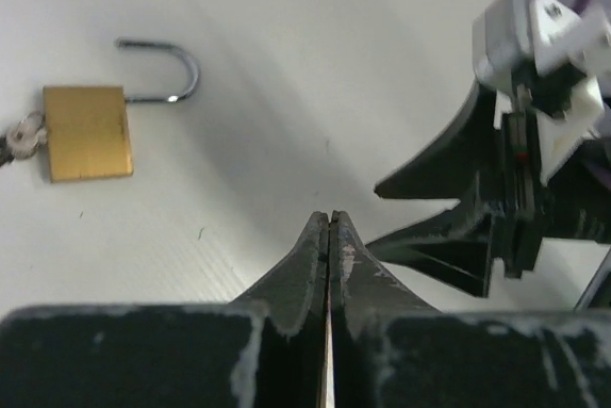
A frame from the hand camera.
Q1. What distance is the brass padlock from the robot's fingertips? Answer in a sentence.
A1. I'd put it at 23.3 cm.

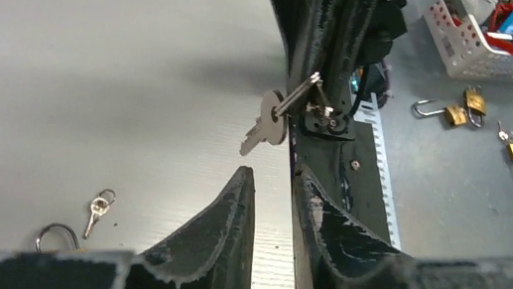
Q2. What distance is the small key at [100, 205] from the robot's fingertips? Answer in a sentence.
A2. I'd put it at 26.6 cm.

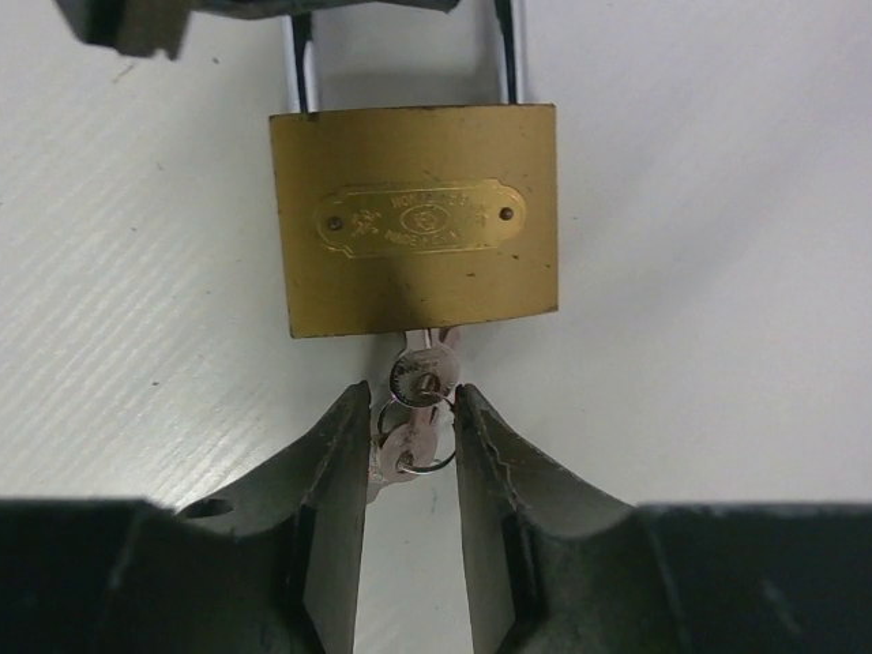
Q3. What distance is the padlock from the robot's fingertips? Answer in a sentence.
A3. I'd put it at 5.2 cm.

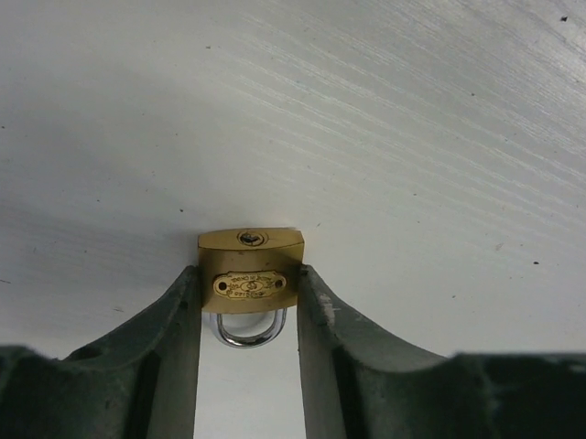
Q4. What distance is the padlock from the robot's fingertips? Answer in a sentence.
A4. I'd put it at 1.8 cm.

